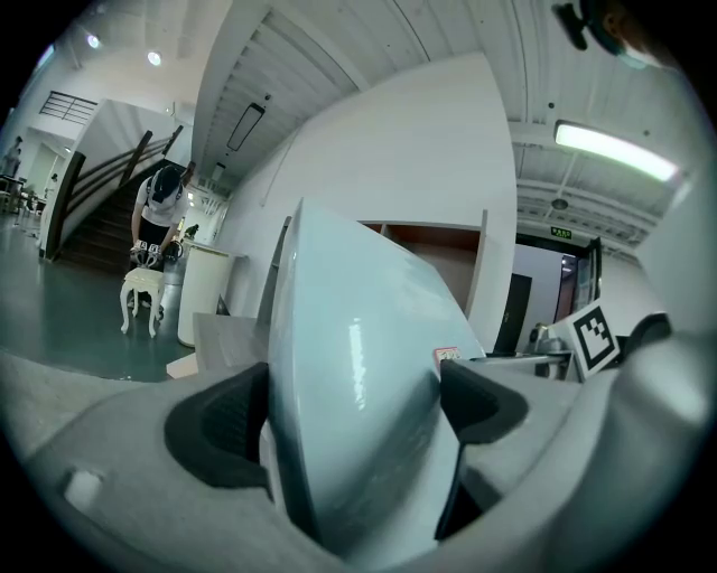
What's the distance from my viewpoint to the surface at (235, 269) in centimeters?

164.9

How far from the camera would you say the surface at (324, 172) is in centimeters?

92.8

Depth of the surface at (439, 198) from the viewer in centimeters?

49.5

From the viewpoint of this shot, is the surface at (455, 231) under 20 cm away?

no

